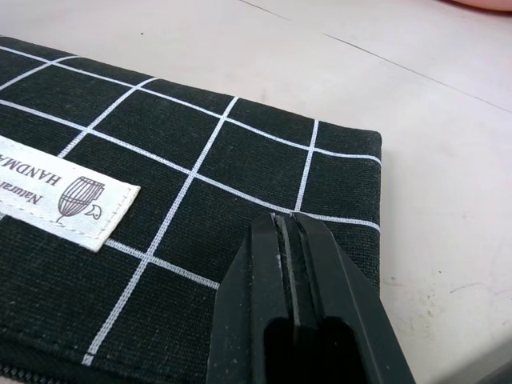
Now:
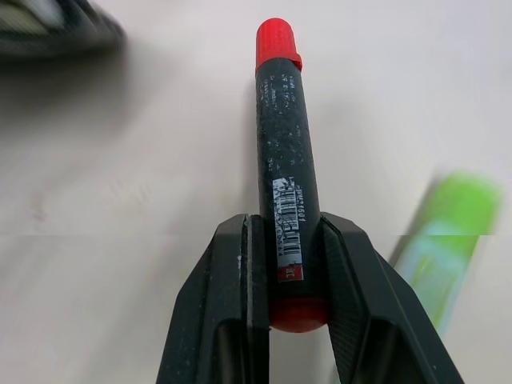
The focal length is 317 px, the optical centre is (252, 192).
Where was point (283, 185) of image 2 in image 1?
moved
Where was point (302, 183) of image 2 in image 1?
moved
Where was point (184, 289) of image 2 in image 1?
on the gripper
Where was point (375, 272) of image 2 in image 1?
on the gripper
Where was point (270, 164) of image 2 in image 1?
moved
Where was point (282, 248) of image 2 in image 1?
moved
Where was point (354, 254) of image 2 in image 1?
on the gripper
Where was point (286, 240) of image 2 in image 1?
moved
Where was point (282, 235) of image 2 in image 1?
moved
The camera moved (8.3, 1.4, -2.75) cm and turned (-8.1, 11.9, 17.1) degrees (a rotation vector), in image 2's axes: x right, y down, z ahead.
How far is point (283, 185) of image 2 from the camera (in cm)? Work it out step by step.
Same point in image 1: it moved, so can't triangulate
Estimated depth ~ 8.8 cm
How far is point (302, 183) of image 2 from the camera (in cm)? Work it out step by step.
Same point in image 1: it moved, so can't triangulate
Estimated depth ~ 8.8 cm
